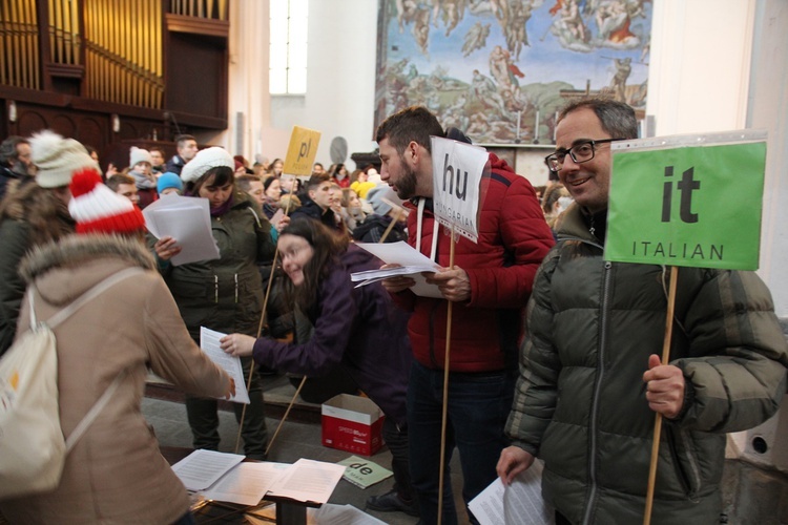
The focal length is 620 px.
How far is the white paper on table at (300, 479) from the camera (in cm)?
249.6
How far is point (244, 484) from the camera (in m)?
2.504
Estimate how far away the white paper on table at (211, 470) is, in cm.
261.9
